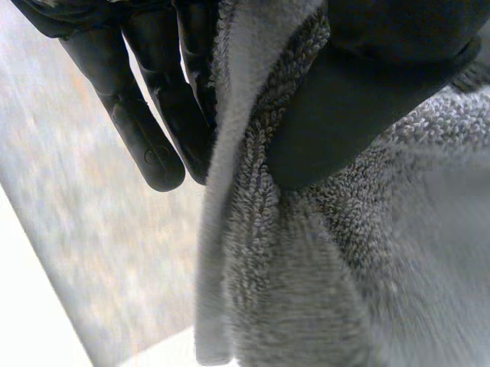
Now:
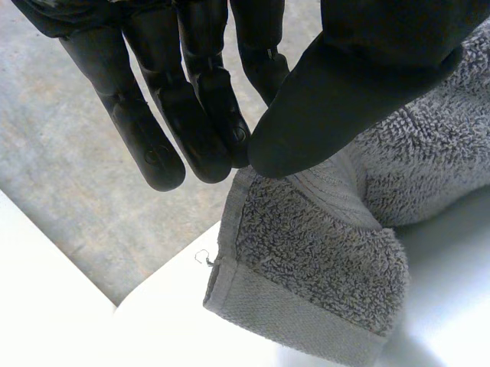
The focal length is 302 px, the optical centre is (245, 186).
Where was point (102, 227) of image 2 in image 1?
[110, 303]
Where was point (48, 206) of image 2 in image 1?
[69, 275]
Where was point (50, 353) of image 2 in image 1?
out of view
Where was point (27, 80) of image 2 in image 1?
[85, 165]
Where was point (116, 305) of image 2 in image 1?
out of view
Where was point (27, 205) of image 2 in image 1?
[51, 270]
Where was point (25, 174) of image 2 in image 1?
[58, 243]
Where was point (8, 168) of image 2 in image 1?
[45, 235]
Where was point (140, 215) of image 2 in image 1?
[147, 298]
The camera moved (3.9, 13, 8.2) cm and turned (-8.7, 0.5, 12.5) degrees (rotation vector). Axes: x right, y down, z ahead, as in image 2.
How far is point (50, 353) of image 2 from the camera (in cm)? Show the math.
Same point in image 1: out of view, so can't triangulate
Depth ~ 39.5 cm
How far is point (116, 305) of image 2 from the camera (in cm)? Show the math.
Same point in image 1: out of view, so can't triangulate
Depth ~ 61.6 cm
